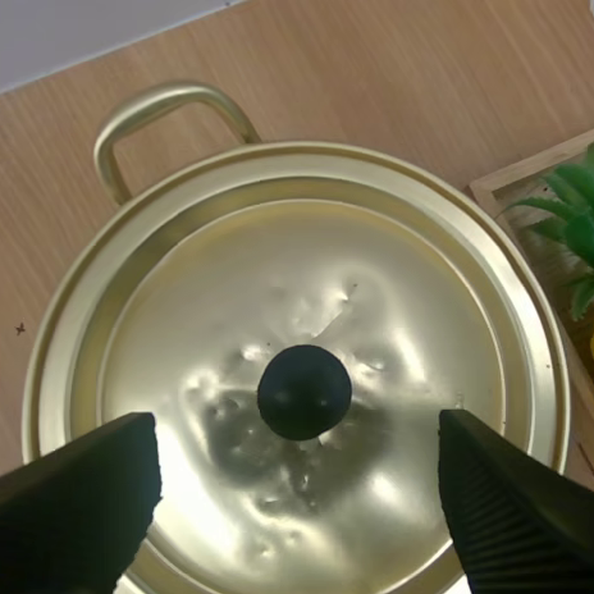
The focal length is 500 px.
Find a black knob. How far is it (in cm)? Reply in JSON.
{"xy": [304, 393], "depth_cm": 14.3}
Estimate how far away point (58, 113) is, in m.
0.248
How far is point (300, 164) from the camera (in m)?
0.171
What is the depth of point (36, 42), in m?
0.236
